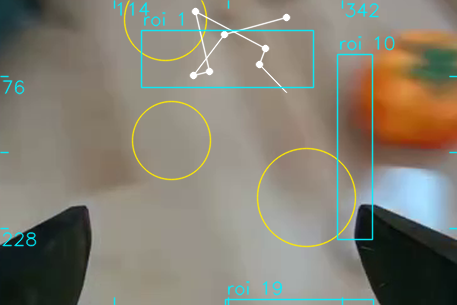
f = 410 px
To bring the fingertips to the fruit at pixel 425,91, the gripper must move 12.6 centimeters right, 1.0 centimeters up and 13.4 centimeters forward.
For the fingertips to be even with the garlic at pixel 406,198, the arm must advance 10.2 centimeters.
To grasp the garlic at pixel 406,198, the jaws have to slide right.
